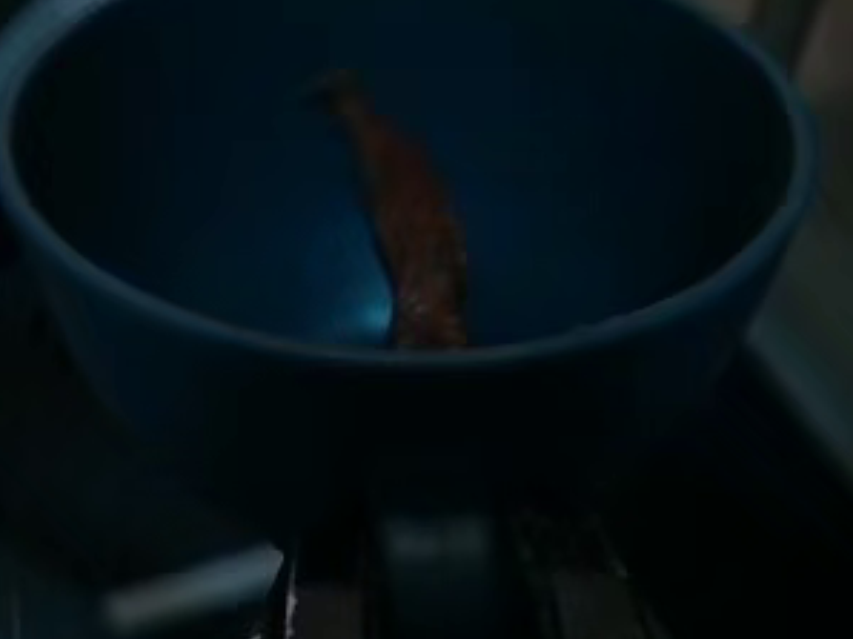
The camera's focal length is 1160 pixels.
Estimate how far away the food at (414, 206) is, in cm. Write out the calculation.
Physical size ≈ 1.0 cm
Edges: (373, 218), (447, 197)
Size in the image = √((447 - 373)² + (218 - 197)²) = 77 px
Depth = focal length × physical size / size in the image = 1160 × 1.0 / 77 = 15.1 cm
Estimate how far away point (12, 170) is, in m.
0.112
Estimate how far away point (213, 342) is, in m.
0.100
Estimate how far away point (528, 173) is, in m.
0.174
